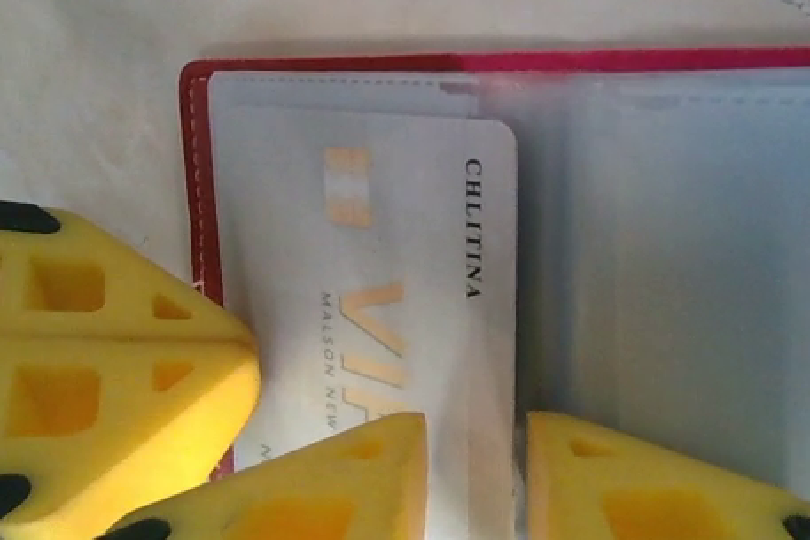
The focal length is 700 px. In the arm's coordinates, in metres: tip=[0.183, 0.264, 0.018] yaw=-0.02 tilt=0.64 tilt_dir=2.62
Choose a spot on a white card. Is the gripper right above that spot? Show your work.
White card: pixel (413, 284)
Going straight down, the gripper lands at: (485, 441)
Error right in the image ≈ -0.011 m
Error up in the image ≈ 0.021 m
Image right, in the arm's axes = (cos(yaw), sin(yaw)) = (cos(-0.02), sin(-0.02)) = (1.000, -0.020)
Image up, in the arm's axes = (-sin(yaw), cos(yaw)) = (0.020, 1.000)
Move = error right * image right + error up * image up = -0.011 * (1.000, -0.020) + 0.021 * (0.020, 1.000) = (-0.011, 0.021) m
New position = tip + move = (0.183, 0.264) + (-0.011, 0.021) = (0.172, 0.285) m
Length of the move = sqrt((-0.011)^2 + 0.021^2) = 0.024 m
Lined up (within 0.02 m)? 0.024 >= 0.02, so no
